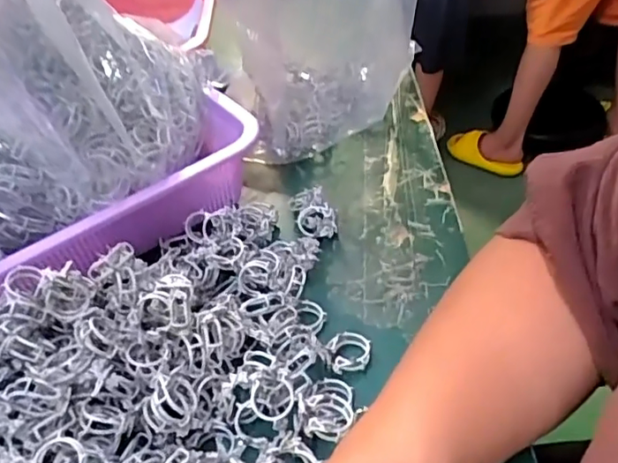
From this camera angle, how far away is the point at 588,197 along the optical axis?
287mm

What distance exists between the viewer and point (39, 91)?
423 mm

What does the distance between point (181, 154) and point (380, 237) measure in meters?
0.163

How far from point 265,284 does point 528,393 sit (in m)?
0.182

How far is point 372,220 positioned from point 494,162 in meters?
1.309

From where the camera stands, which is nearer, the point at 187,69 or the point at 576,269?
the point at 576,269

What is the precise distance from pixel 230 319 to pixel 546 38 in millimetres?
1434

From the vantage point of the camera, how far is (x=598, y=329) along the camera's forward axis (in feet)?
0.933

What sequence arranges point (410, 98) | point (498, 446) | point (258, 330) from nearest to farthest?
point (498, 446) → point (258, 330) → point (410, 98)

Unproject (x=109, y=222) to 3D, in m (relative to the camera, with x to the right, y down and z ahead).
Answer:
(-0.134, -0.006, 0.383)

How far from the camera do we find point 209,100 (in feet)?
1.542

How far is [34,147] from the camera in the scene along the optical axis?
16.47 inches

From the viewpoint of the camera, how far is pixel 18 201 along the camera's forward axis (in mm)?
396

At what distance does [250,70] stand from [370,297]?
22.6 centimetres

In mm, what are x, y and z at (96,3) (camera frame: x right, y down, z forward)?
(-147, -158, 392)

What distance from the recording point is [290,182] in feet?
1.635

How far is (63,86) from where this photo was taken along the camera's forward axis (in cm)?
41.4

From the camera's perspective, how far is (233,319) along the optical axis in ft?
1.147

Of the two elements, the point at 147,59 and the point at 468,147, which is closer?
the point at 147,59

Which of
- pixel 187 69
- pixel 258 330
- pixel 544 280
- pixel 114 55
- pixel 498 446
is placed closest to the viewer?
pixel 498 446

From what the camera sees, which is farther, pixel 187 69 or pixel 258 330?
pixel 187 69

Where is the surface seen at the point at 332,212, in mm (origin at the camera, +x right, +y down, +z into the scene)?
(18, -14, 431)

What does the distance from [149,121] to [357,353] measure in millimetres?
222
